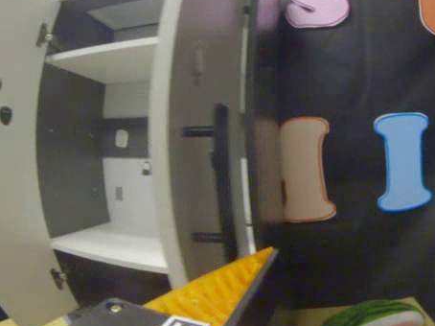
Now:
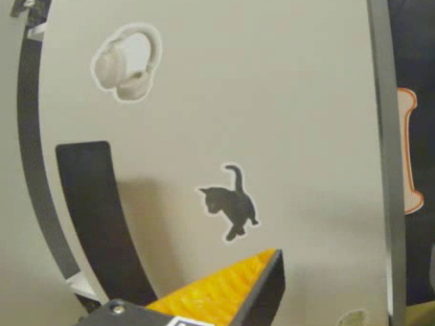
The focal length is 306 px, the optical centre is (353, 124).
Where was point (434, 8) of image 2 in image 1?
[350, 51]
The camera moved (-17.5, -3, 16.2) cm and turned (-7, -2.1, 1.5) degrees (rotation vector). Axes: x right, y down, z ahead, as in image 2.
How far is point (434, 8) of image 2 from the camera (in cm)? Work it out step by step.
Same point in image 1: (350, 51)
Lens distortion: too large to triangulate
Depth ~ 65.4 cm
